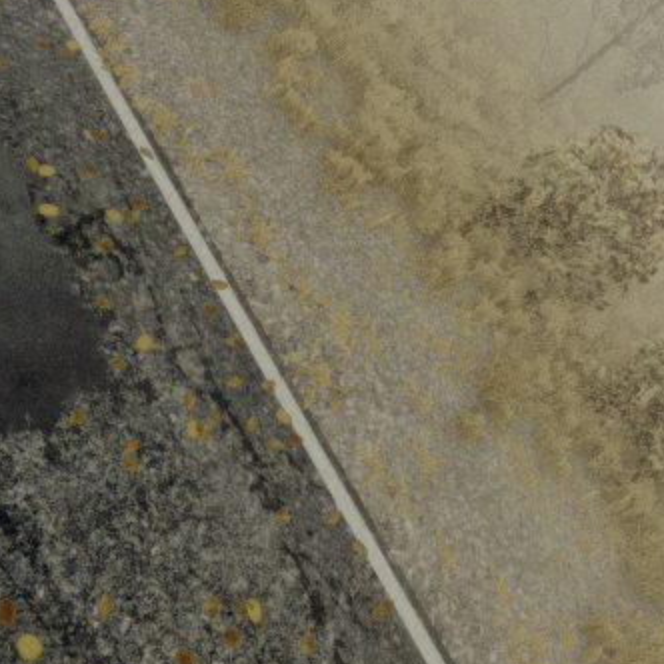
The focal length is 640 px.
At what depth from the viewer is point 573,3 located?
15121mm

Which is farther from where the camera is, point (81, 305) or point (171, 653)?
point (81, 305)

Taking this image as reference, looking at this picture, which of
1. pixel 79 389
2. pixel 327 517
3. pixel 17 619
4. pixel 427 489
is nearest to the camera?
pixel 17 619

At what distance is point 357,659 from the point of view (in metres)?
4.94

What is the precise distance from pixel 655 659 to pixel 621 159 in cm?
554

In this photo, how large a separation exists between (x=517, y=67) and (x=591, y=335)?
19.2 feet

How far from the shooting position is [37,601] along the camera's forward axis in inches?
149

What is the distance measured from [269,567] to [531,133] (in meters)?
8.45

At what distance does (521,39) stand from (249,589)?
40.5 ft

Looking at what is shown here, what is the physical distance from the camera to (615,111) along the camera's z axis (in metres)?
13.5

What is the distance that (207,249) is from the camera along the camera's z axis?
5710 millimetres

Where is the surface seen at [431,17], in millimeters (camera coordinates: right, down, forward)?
(1684, -5422, 10608)

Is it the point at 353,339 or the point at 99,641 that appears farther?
the point at 353,339

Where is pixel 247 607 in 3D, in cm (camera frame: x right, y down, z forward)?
(-59, 186, 454)

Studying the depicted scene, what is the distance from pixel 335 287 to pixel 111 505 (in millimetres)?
3287

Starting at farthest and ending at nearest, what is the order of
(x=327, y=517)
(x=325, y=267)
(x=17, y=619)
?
(x=325, y=267)
(x=327, y=517)
(x=17, y=619)

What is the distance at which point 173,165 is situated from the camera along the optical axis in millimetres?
6023

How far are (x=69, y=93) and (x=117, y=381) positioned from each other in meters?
2.74

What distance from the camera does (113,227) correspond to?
5.16 meters

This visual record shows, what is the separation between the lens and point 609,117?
13.5 metres

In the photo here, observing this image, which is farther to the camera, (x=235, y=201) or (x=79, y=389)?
(x=235, y=201)

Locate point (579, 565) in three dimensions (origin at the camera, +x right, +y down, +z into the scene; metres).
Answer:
(2.57, 2.41, 7.14)

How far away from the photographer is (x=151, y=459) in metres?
4.56
